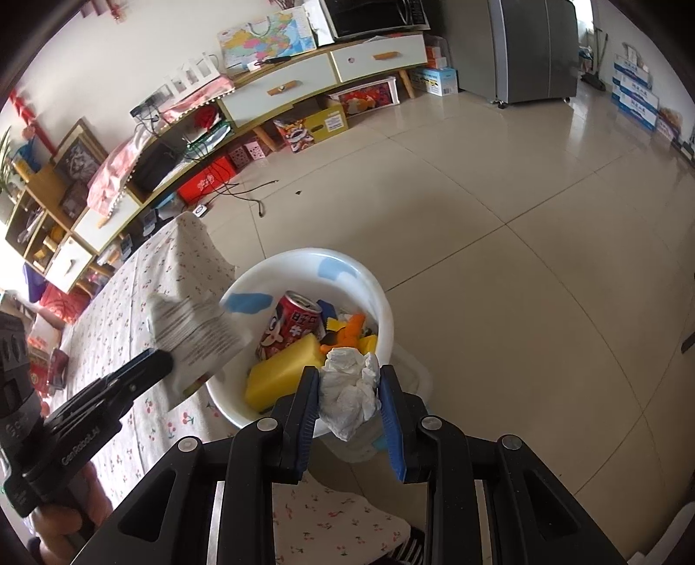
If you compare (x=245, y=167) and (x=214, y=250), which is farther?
(x=245, y=167)

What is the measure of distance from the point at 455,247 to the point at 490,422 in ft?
1.299

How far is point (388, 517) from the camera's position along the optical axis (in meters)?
0.268

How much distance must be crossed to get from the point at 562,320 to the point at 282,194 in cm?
91.3

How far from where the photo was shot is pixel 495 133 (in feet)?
2.558

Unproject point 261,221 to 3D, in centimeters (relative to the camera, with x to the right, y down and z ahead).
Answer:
(-28.9, -27.9, 82.2)

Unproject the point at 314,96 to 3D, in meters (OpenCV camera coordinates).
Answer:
(-0.154, -0.936, 0.919)

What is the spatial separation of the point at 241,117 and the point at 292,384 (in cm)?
109.2

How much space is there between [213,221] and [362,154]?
0.623 m

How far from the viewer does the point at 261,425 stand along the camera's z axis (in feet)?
0.241

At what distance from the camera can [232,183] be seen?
1.032m

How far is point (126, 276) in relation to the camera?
14.15 inches

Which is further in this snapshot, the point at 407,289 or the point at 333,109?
the point at 333,109

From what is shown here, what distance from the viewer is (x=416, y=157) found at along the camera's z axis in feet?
2.591

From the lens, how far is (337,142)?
96.0cm

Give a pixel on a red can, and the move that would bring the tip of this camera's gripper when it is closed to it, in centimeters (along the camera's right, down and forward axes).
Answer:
(291, 326), offset (-6.5, -1.4, 15.9)

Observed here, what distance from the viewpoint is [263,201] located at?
880mm

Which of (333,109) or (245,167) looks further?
(245,167)

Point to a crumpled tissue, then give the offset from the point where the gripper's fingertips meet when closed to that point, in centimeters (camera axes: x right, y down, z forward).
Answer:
(347,387), offset (-0.2, -0.3, -2.2)
